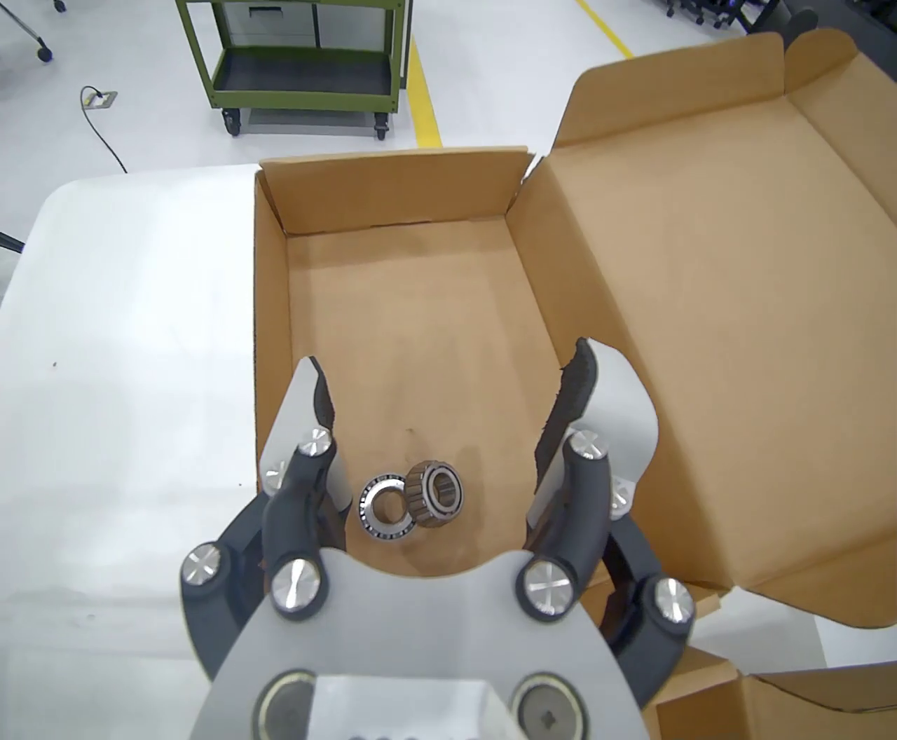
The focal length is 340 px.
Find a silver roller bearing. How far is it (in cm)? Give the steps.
Location: (434, 492)
Endpoints: (433, 460), (433, 527)
Size in pixels = 527 - 460 = 67 px
True size ≈ 3.6 cm
Distance = focal length * true size / size in pixels = 340 * 3.6 / 67 = 18.3 cm
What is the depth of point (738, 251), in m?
0.20
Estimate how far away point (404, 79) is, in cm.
136.4
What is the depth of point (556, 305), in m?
0.25
